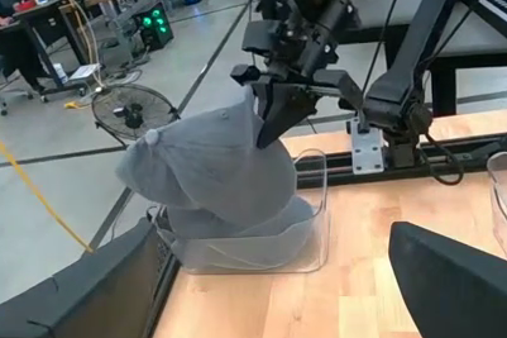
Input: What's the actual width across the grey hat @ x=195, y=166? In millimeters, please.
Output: About 179 millimeters, judging by the image.
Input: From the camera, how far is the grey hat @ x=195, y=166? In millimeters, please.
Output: Somewhere near 498 millimeters.
